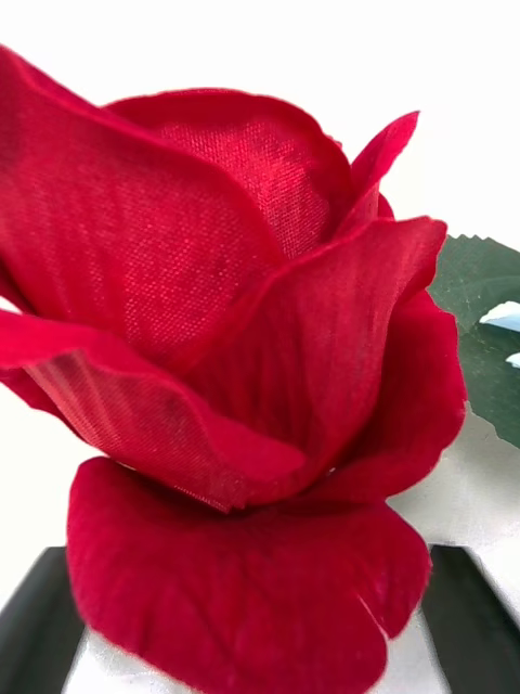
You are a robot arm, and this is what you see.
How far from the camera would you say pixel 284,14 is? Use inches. 4.2 in
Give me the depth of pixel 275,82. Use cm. 10.8 cm
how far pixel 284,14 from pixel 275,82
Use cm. 1.8 cm
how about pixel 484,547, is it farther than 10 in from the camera no
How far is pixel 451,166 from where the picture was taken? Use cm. 11.4 cm
